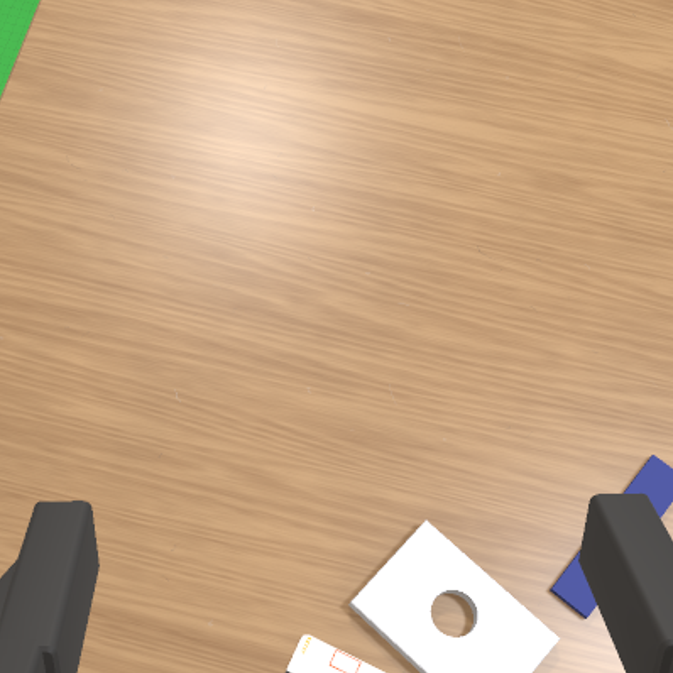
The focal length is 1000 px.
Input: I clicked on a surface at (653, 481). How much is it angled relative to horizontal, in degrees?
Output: 0 deg.
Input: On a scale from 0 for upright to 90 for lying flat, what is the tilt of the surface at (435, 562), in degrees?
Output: 90 deg.
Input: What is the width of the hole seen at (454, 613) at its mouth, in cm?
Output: 2.2cm.
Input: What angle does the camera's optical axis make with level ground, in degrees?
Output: 63 deg.
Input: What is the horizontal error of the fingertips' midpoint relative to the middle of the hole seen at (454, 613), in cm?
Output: 10.5cm.
